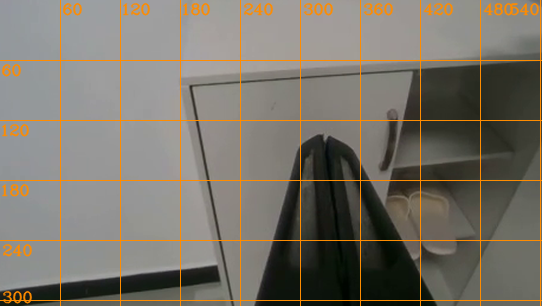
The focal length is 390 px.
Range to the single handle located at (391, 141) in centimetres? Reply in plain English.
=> About 46.6cm.
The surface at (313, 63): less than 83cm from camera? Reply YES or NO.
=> YES
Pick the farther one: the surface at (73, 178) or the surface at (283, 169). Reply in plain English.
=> It's the surface at (73, 178).
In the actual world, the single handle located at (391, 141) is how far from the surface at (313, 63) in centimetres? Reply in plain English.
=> The distance is about 14.4cm.
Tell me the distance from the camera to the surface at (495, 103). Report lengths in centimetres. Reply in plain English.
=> I'd say 65.5cm.
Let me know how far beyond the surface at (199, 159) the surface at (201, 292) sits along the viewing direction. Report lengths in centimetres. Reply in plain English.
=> It's 61.9cm deeper.
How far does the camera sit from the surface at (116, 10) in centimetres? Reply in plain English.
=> 61.8cm or so.
